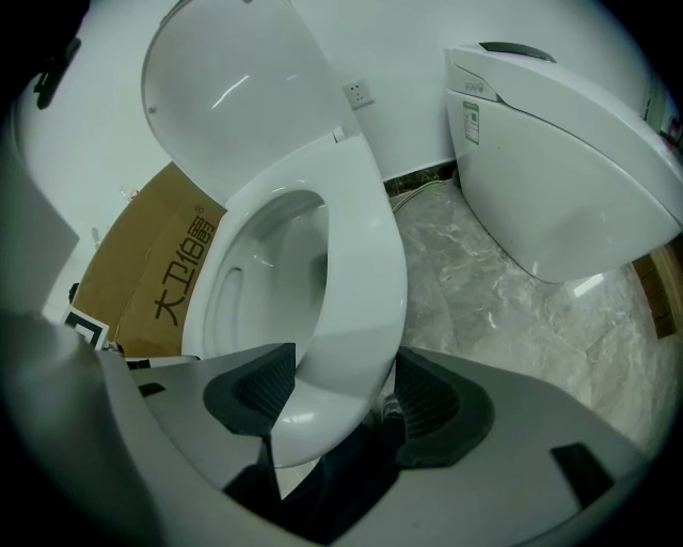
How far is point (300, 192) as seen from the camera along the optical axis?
246 millimetres

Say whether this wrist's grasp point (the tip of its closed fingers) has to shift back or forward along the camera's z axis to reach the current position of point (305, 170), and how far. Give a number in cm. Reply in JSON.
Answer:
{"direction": "forward", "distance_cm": 11.7}

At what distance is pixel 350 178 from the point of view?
0.172 metres

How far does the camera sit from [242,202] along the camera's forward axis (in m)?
0.289

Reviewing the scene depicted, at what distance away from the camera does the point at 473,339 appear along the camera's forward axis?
355 millimetres

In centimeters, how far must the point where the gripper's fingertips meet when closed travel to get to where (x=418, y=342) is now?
41.8

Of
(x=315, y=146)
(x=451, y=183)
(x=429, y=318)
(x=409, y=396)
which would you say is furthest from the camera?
(x=451, y=183)

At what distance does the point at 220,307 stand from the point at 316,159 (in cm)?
29.9

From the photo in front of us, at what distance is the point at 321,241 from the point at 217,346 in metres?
0.298

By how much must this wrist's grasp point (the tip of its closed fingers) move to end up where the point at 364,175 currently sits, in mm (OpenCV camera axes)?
(30, -156, 59)

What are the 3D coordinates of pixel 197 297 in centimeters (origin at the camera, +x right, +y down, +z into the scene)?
(-26.3, 5.2, 23.0)

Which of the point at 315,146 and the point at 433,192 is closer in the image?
the point at 315,146

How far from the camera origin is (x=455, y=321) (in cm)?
40.0

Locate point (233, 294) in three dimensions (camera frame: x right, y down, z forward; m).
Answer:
(-0.223, 0.052, 0.286)

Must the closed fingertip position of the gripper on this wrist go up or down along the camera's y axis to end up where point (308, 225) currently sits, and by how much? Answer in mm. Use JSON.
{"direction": "up", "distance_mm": 150}

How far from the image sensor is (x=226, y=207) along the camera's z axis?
1.056ft

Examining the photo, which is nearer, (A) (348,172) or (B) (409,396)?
(B) (409,396)

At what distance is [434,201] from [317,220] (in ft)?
1.767

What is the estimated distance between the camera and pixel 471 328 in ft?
1.213

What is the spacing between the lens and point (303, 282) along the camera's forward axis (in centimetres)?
39.1

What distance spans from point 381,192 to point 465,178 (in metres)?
0.543

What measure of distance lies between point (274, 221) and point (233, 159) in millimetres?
159

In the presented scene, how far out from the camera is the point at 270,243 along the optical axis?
1.199ft

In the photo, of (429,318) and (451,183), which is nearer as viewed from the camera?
(429,318)

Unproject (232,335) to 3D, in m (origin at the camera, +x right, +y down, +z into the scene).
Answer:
(-0.202, 0.122, 0.246)

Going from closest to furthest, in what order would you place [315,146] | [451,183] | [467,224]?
1. [315,146]
2. [467,224]
3. [451,183]

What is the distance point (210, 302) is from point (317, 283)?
0.244 m
